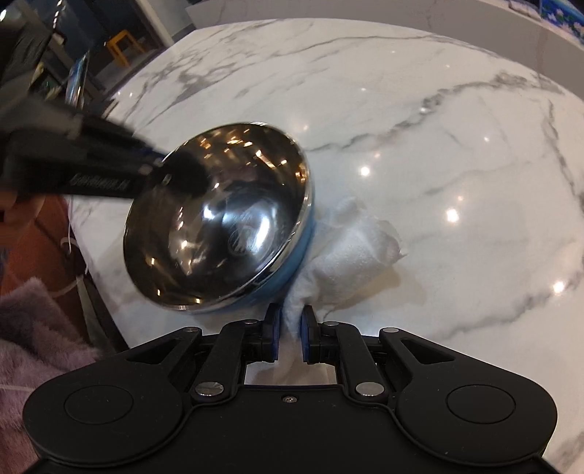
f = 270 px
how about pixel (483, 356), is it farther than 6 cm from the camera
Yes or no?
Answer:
Yes
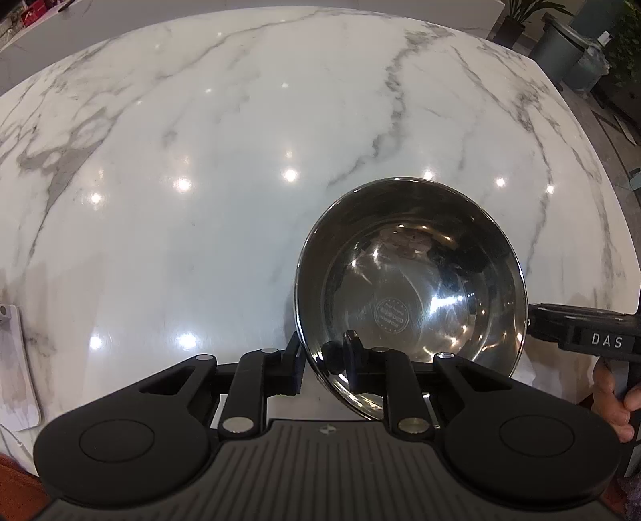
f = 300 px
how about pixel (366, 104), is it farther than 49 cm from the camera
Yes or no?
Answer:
No
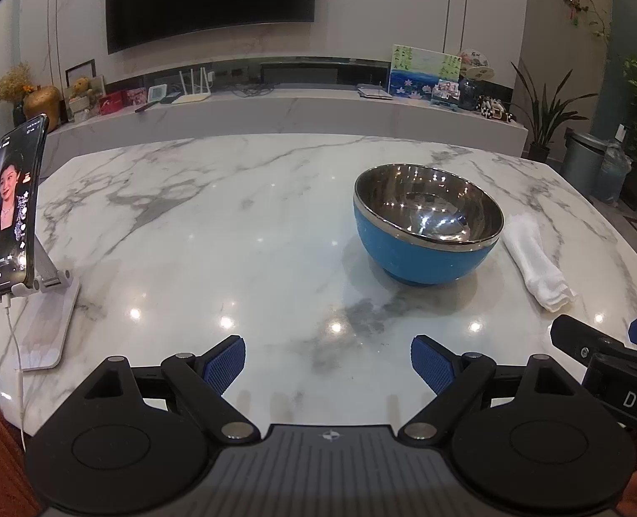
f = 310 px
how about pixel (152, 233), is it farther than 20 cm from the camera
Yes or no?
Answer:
Yes
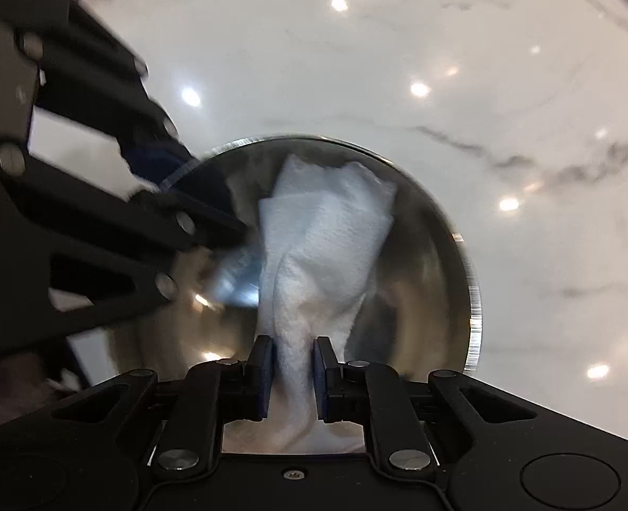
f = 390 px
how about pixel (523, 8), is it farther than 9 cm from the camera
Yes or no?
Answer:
Yes
